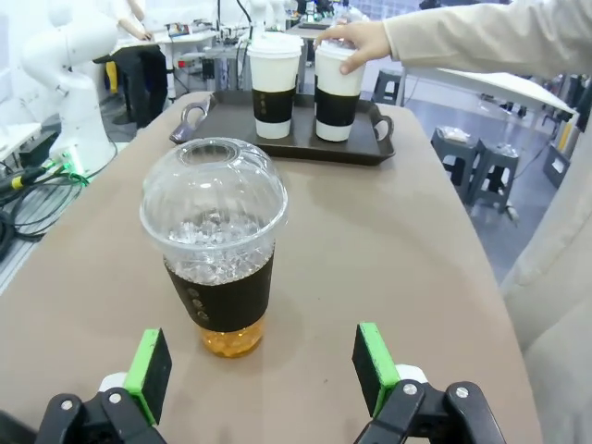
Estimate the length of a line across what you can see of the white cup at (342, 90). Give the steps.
True span ≈ 7.5 cm
Edge pixels: (315, 90), (360, 91)
Apparent span = sqrt((360 - 315)^2 + (91 - 90)^2) = 45 px
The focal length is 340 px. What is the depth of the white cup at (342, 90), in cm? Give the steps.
Depth = focal length * true span / apparent span = 340 * 7.5 / 45 = 56.7 cm
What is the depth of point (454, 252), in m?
0.39
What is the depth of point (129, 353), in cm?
26.2
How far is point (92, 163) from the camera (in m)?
0.73
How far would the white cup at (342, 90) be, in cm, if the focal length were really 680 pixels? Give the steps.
Depth = focal length * true span / apparent span = 680 * 7.5 / 45 = 113.3 cm
